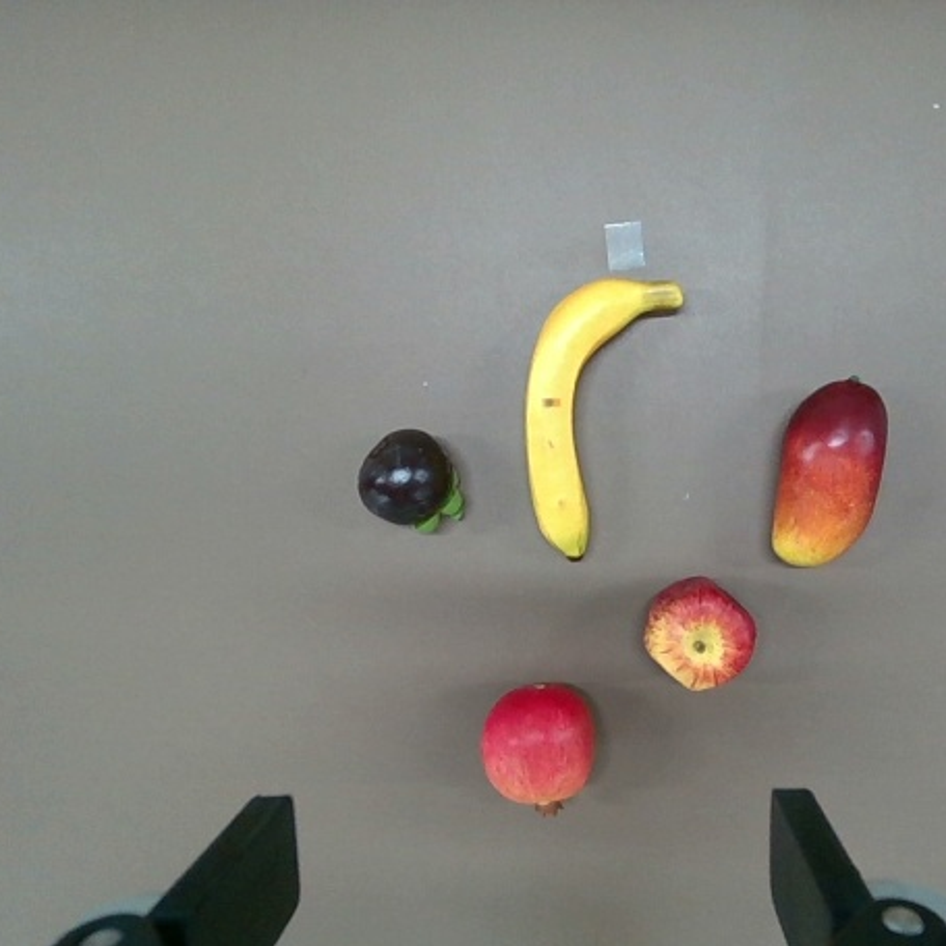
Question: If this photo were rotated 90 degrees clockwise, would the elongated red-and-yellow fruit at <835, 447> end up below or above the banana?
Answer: below

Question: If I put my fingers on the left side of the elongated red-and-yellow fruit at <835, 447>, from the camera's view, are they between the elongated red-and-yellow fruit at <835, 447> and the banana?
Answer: yes

